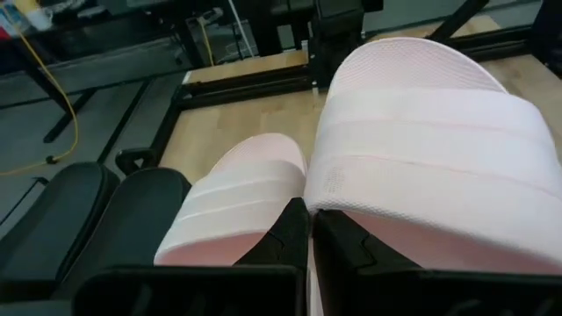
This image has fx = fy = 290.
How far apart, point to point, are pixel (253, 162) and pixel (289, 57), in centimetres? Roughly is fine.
About 55 centimetres.
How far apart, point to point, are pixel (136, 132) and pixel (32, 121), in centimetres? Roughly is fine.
About 166 centimetres.
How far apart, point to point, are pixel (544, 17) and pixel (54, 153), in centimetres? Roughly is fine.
About 308 centimetres.
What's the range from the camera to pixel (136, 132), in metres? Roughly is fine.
About 2.15 metres.
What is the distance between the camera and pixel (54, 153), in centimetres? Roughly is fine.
About 240 centimetres.
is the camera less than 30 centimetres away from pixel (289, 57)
No.
